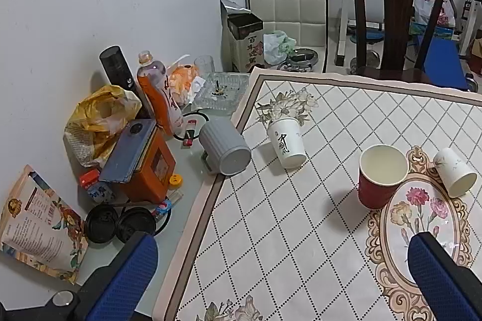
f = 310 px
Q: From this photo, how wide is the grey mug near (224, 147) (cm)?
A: 8.3
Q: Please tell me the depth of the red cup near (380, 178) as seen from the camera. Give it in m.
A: 0.487
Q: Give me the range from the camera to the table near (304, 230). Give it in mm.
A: 533
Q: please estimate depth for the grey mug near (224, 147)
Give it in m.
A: 0.581
